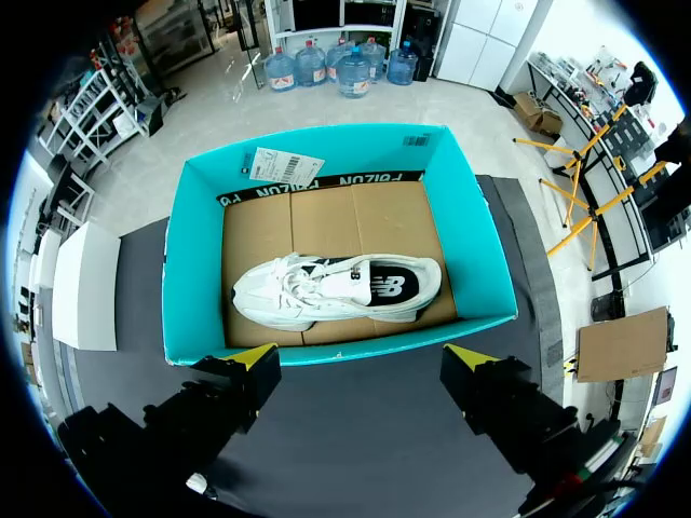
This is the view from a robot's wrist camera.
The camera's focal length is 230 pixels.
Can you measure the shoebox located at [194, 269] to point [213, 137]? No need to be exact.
1.90 m

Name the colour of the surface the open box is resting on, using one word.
Grey

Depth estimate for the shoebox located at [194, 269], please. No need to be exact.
0.26 m

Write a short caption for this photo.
Robot grippers beside a boxed white sneaker

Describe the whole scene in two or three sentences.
A white lace-up sneaker lies on its own in an open turquoise box lined with brown cardboard, on a dark grey surface. Two black gripper arms with yellow tips reach in from the bottom of the view. Behind the box are a pale floor, several large water bottles, white cabinets, yellow tripod legs and a cluttered workbench.

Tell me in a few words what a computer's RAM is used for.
Temporarily storing data in use

